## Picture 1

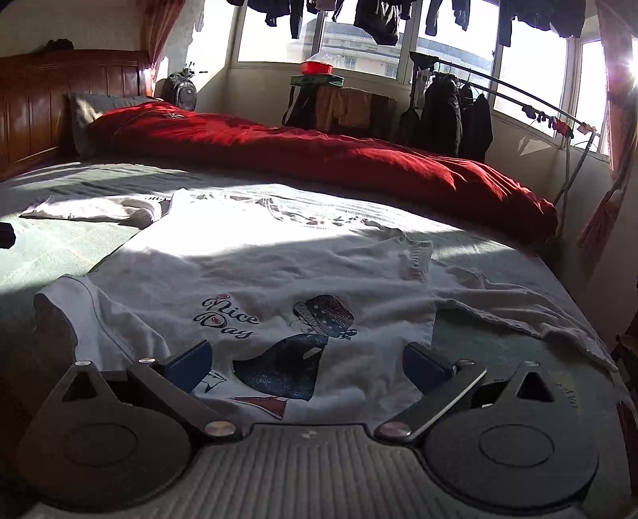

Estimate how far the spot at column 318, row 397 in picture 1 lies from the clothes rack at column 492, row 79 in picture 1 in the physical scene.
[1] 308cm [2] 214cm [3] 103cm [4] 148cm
[2] 214cm
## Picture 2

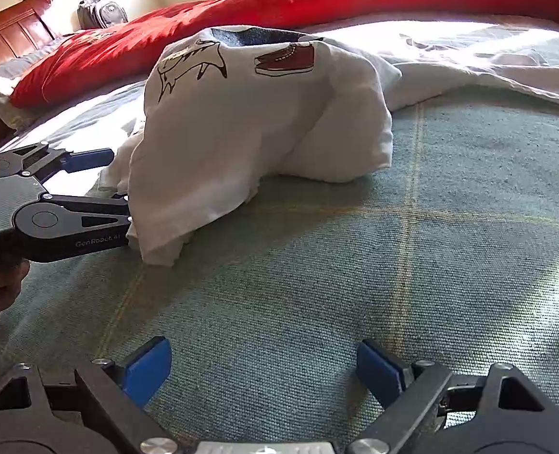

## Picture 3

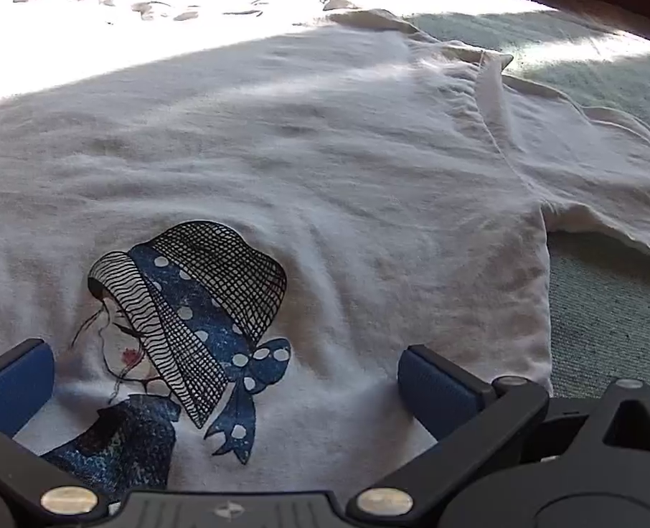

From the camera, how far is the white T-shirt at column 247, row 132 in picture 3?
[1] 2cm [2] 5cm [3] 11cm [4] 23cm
[4] 23cm
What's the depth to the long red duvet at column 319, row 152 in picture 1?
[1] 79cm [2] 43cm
[1] 79cm
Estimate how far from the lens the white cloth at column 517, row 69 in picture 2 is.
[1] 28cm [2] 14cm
[1] 28cm
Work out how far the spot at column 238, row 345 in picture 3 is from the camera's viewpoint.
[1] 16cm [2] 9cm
[1] 16cm
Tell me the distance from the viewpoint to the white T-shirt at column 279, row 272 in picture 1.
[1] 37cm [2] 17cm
[1] 37cm
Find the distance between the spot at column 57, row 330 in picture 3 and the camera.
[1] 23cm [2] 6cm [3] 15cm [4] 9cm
[3] 15cm
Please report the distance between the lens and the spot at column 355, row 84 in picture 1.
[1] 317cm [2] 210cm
[2] 210cm
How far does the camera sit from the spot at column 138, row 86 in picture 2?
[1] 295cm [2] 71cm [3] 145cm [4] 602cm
[2] 71cm
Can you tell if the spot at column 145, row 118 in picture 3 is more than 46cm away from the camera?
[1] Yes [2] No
[2] No
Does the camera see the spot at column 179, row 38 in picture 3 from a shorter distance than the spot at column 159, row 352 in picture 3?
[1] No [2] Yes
[1] No
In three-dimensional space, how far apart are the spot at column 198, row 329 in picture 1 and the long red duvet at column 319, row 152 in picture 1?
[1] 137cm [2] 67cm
[2] 67cm
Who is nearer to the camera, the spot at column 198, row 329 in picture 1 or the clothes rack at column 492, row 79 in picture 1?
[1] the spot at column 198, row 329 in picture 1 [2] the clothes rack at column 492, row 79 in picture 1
[1] the spot at column 198, row 329 in picture 1
